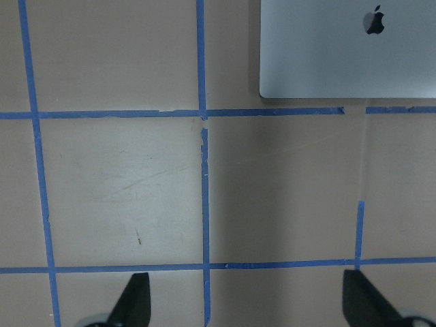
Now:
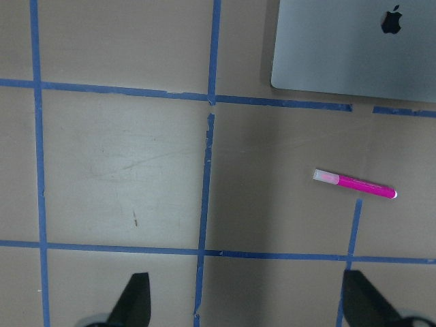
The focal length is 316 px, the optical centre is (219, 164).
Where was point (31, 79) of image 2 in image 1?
[29, 110]
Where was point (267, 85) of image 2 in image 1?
[256, 96]
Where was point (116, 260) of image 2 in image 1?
[123, 280]
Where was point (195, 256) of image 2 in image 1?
[201, 270]
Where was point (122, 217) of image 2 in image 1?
[125, 237]
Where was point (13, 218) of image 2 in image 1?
[21, 245]
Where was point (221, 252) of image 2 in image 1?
[226, 264]
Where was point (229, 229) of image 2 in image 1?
[232, 241]
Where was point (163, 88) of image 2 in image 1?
[155, 108]
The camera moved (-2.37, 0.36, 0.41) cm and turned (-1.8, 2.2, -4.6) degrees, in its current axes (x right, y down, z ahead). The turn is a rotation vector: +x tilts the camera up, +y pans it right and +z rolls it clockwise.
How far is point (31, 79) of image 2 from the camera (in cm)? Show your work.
Match in image 1: (29, 110)
Lens distortion: small
Without the rotation = (29, 110) rotated by (1.8, -2.2, 4.6) degrees = (16, 82)
Parallax in x = 16 - 31 = -15 px
Pixels from centre = 16 - 219 = -203 px
Depth = (focal length · move right - pixels from centre · move ahead) / parallax = (316 · (-2.37) - (-203) · 0.41) / (-15) = (-748.92 - (-83.23)) / (-15) = -665.69 / (-15) = 44.4 cm
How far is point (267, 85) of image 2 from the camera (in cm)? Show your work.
Match in image 1: (256, 96)
Lens distortion: small
Without the rotation = (256, 96) rotated by (1.8, -2.2, 4.6) degrees = (250, 89)
Parallax in x = 250 - 267 = -17 px
Pixels from centre = 250 - 219 = 31 px
Depth = (focal length · move right - pixels from centre · move ahead) / parallax = (316 · (-2.37) - 31 · 0.41) / (-17) = (-748.92 - 12.71) / (-17) = -761.63 / (-17) = 44.8 cm
